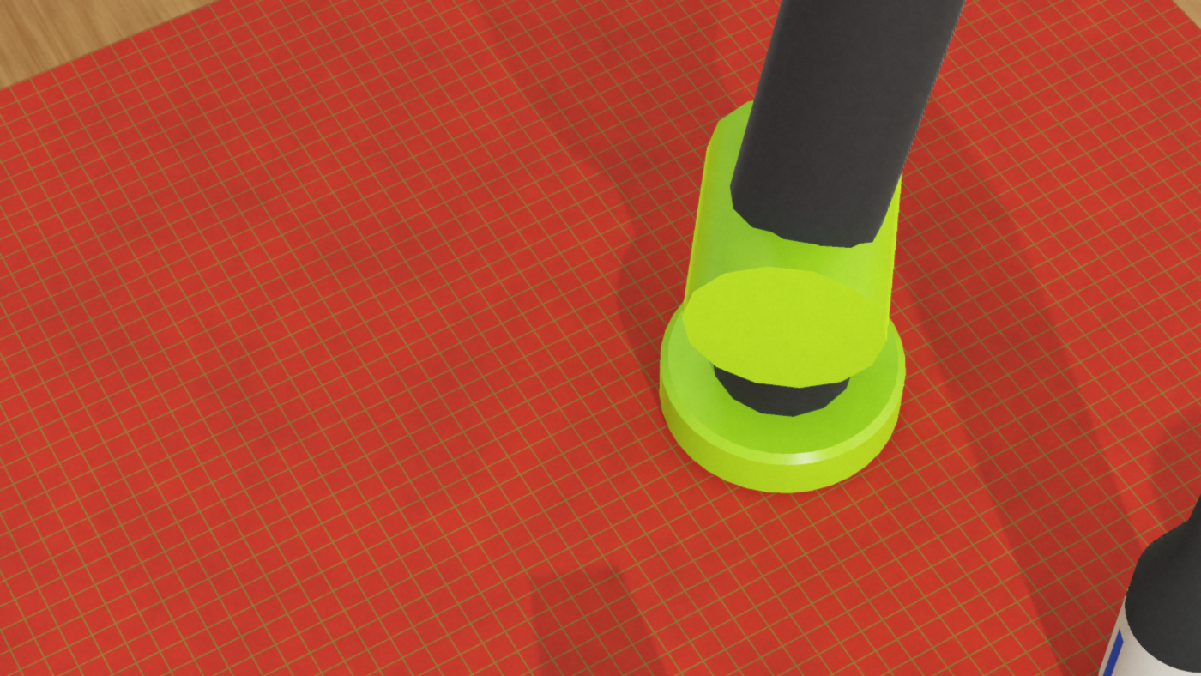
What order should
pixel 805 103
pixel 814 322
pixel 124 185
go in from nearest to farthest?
pixel 805 103, pixel 814 322, pixel 124 185

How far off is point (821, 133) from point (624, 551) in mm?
279

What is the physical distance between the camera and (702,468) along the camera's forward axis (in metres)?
1.277

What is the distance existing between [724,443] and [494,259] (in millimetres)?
190

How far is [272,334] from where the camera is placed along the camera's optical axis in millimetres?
1327

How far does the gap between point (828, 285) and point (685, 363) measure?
15.8 cm

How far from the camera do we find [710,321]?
1.168 meters

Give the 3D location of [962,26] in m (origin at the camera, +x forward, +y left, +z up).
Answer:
(1.453, -0.214, 0.184)

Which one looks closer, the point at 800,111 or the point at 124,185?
the point at 800,111

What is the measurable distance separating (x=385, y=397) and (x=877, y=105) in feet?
1.205

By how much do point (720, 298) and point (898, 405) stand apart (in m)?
0.163

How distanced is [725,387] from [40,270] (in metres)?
0.388

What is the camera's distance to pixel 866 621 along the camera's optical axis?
1.225m

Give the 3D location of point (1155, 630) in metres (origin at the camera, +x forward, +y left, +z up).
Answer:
(1.069, -0.241, -0.127)

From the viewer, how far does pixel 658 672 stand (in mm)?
1209

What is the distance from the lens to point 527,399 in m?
1.302

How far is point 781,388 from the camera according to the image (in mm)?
1233

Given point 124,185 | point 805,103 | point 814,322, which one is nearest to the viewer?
point 805,103

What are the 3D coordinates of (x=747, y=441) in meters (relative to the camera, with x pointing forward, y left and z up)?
(1.245, -0.075, -0.052)

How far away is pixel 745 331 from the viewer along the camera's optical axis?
1170mm

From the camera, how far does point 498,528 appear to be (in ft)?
4.122

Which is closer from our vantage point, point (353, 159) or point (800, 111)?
point (800, 111)

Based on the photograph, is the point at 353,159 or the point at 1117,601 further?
the point at 353,159
